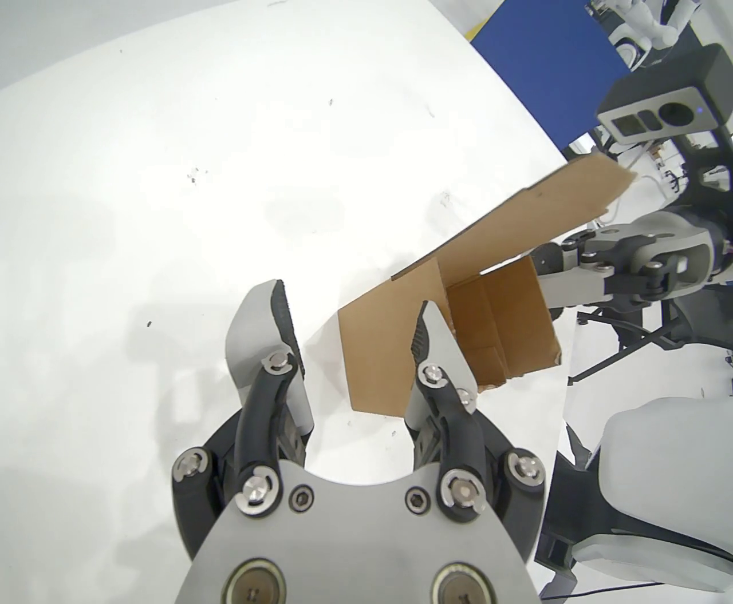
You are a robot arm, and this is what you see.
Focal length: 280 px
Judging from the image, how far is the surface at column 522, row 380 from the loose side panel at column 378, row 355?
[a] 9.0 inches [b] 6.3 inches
a
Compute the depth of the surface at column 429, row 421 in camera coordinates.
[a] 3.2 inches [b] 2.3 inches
a
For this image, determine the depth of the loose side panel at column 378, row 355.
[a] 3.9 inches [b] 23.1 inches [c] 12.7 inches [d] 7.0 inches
d
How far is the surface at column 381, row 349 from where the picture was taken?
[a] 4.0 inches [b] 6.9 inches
b
